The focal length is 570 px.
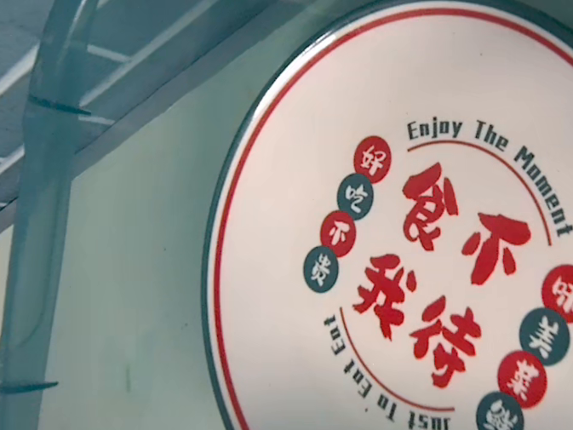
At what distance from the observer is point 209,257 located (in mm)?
273

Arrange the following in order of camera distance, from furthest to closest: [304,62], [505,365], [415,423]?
[304,62], [415,423], [505,365]

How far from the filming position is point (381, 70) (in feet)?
0.744

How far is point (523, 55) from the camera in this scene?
180 mm

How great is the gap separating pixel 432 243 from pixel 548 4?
9.5 cm

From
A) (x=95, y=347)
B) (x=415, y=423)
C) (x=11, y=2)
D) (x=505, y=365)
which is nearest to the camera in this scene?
(x=505, y=365)

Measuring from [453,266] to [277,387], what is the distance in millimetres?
91

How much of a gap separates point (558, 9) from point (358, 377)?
0.155 meters

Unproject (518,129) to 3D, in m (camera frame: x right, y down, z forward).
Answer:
(0.082, -0.028, 0.190)

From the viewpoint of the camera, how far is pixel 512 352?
19.2cm

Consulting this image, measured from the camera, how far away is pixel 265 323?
0.261 meters

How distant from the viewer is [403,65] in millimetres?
219

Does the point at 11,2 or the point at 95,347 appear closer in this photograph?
the point at 11,2

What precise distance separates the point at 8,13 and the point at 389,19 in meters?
0.185

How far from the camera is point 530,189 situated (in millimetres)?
189

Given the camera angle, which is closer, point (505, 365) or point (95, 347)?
point (505, 365)

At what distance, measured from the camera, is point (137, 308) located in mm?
351

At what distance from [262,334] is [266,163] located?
68mm

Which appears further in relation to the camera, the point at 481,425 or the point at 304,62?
the point at 304,62

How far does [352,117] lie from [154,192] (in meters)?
0.146

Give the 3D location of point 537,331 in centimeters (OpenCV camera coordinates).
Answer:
(8.6, 3.9, 18.5)

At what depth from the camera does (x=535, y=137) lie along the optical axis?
0.607ft

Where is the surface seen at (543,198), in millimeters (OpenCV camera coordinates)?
(89, -5, 185)
